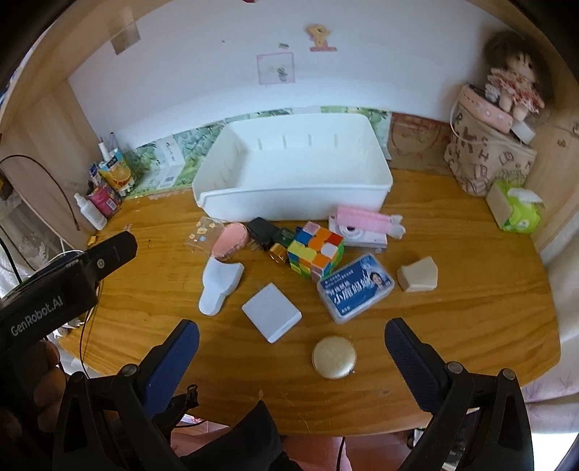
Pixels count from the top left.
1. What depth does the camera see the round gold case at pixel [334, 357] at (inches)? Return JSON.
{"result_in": 9.7}
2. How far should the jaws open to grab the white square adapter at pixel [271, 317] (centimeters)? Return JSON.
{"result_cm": 5.4}
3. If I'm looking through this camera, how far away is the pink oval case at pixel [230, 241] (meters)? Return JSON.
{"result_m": 0.351}
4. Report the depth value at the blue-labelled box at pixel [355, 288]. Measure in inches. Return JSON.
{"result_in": 10.6}
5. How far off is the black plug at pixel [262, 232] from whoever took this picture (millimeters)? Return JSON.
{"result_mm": 340}
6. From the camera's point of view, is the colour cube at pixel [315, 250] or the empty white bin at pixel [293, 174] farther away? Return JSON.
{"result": "empty white bin"}
